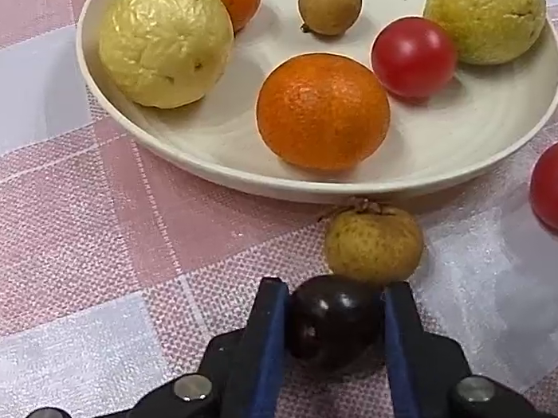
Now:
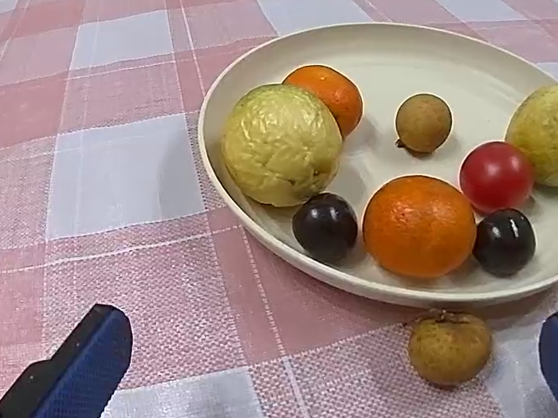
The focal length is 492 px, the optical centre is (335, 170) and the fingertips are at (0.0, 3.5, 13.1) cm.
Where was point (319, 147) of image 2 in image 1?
[197, 35]
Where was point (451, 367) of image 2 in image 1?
[377, 266]
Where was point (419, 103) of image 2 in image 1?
out of view
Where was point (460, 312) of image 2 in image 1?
[384, 203]
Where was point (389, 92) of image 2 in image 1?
out of view
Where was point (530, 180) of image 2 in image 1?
[453, 57]
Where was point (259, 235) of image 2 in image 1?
[145, 141]
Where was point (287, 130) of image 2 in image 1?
[159, 19]
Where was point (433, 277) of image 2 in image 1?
[343, 167]
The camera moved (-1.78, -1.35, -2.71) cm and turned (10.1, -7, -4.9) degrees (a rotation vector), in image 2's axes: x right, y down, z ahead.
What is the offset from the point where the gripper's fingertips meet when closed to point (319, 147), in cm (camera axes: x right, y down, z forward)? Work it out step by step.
In image 1: (197, 35)
Lens distortion: too large to triangulate
Depth by eye ≈ 21.4 cm
Right of the camera = (x − centre x) × depth ÷ focal length = (319 − 335) × 21.4 ÷ 492 = -0.7 cm
Down from the camera = (y − centre y) × depth ÷ focal length = (147 − 170) × 21.4 ÷ 492 = -1.0 cm
From the fingertips = (right, down, depth) − fingertips = (-0.7, -1.0, 21.4) − (0.0, 3.5, 13.1) = (-0.7, -4.5, 8.3) cm
Would closing now pinch that exact spot? no
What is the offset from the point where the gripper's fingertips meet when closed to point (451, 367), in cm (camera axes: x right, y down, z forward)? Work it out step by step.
In image 1: (377, 266)
Lens distortion: too large to triangulate
Depth by eye ≈ 16.6 cm
Right of the camera ≈ 4.2 cm
Down from the camera ≈ 7.2 cm
From the fingertips = (right, down, depth) − fingertips = (4.2, 7.2, 16.6) − (0.0, 3.5, 13.1) = (4.2, 3.7, 3.5) cm
Would closing now pinch that exact spot? no
